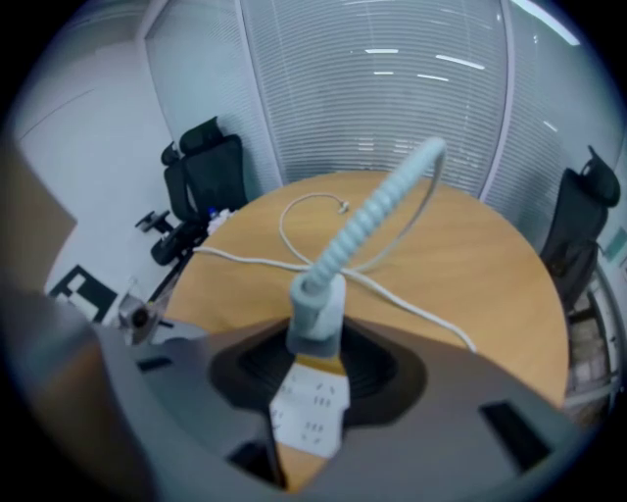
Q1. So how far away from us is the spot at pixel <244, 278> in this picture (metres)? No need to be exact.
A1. ~0.26 meters.

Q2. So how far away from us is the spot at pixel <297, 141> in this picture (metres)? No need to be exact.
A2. ~0.65 meters.

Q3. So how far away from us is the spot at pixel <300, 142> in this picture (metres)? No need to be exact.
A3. ~0.65 meters.

